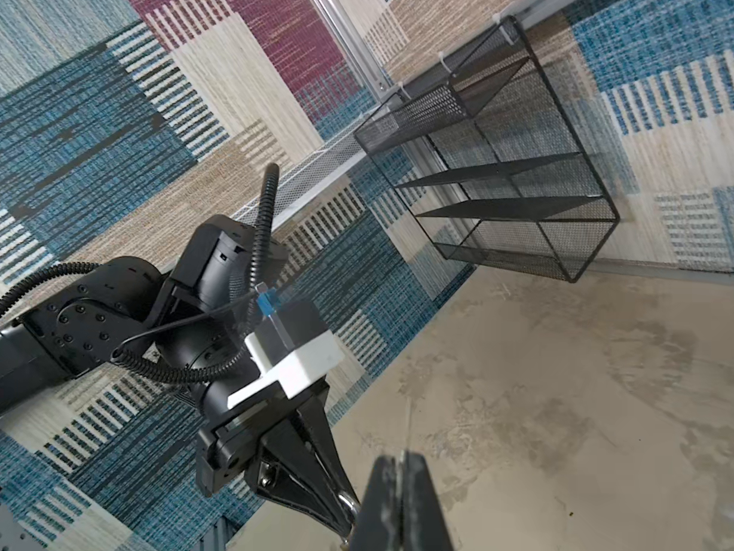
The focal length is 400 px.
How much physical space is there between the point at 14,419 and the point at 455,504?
67.4 cm

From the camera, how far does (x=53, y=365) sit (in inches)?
12.05

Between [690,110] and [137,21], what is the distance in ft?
2.642

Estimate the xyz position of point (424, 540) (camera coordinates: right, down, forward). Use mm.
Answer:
(10, 42, 70)

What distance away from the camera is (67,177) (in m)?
0.665

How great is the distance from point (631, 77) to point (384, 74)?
1.572ft

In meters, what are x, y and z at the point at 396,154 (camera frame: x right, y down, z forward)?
(0.068, -0.247, 0.865)

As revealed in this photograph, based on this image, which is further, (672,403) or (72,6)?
(72,6)

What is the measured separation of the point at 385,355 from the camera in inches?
35.30

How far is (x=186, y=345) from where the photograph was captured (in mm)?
332

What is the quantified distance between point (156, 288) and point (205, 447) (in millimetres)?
141

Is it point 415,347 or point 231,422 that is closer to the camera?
point 231,422

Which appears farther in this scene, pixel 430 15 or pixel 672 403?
pixel 430 15

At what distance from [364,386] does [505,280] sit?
36.7cm

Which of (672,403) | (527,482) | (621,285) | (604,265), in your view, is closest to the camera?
(672,403)

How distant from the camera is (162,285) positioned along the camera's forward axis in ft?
1.077

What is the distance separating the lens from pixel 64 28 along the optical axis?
0.642 meters

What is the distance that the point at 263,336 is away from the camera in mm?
249

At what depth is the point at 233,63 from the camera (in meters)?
0.731

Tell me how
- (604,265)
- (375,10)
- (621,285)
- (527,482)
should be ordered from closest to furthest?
(527,482) < (621,285) < (604,265) < (375,10)

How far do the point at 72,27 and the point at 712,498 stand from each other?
97.1cm

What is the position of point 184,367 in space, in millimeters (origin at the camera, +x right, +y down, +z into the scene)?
(-137, 65, 326)

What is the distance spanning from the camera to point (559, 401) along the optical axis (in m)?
0.494
